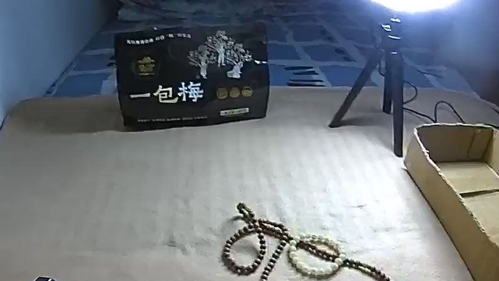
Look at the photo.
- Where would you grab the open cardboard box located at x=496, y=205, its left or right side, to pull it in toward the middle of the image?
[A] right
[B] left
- B
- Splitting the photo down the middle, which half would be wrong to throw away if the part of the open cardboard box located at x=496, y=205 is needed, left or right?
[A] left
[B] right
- B
